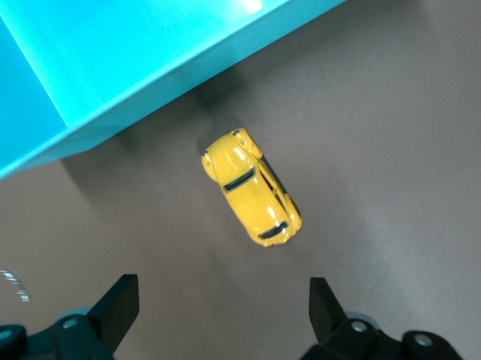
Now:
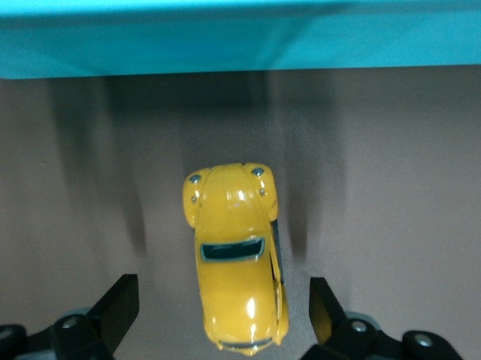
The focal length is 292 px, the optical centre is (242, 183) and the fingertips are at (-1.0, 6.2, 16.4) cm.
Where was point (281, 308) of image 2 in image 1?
[285, 202]
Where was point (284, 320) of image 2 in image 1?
[291, 208]
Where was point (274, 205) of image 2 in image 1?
[253, 146]
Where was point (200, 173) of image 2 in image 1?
[207, 149]
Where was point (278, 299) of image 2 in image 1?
[280, 197]
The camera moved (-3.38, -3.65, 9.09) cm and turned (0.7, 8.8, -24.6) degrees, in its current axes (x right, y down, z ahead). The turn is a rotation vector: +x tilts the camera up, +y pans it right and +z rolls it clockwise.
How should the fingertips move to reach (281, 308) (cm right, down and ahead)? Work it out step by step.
Match in image 1: (285, 202)
Lens distortion: small
With the camera's turn undone = (285, 202) rotated by (-0.7, -8.8, 24.6) degrees = (229, 212)
Parallax in y = 212 - 308 = -96 px
Pixels from centre = 212 - 183 = 29 px
Depth = (focal length * move down - pixels from centre * move ahead) / parallax = (292 * (-3.65) - 29 * 9.09) / (-96) = (-1065.8 - 263.61) / (-96) = -1329.41 / (-96) = 13.8 cm
Right of the camera = (x - centre x) * depth / focal length = (281 - 242) * 13.8 / 292 = 1.8 cm
Down from the camera = (y - centre y) * depth / focal length = (308 - 183) * 13.8 / 292 = 5.9 cm
From the fingertips = (right, down, depth) - fingertips = (1.8, 5.9, 13.8) - (-1.0, 6.2, 16.4) = (2.8, -0.3, -2.6) cm
Would the fingertips close on that exact spot? maybe
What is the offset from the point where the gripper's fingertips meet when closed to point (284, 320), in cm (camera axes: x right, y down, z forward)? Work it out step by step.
Match in image 1: (291, 208)
Lens distortion: small
With the camera's turn undone = (291, 208) rotated by (-0.7, -8.8, 24.6) degrees = (232, 220)
Parallax in y = 220 - 320 = -100 px
Pixels from centre = 220 - 183 = 37 px
Depth = (focal length * move down - pixels from centre * move ahead) / parallax = (292 * (-3.65) - 37 * 9.09) / (-100) = (-1065.8 - 336.33) / (-100) = -1402.13 / (-100) = 14.0 cm
Right of the camera = (x - centre x) * depth / focal length = (284 - 242) * 14.0 / 292 = 2.0 cm
Down from the camera = (y - centre y) * depth / focal length = (320 - 183) * 14.0 / 292 = 6.6 cm
From the fingertips = (right, down, depth) - fingertips = (2.0, 6.6, 14.0) - (-1.0, 6.2, 16.4) = (3.0, 0.4, -2.4) cm
Would the fingertips close on that exact spot? maybe
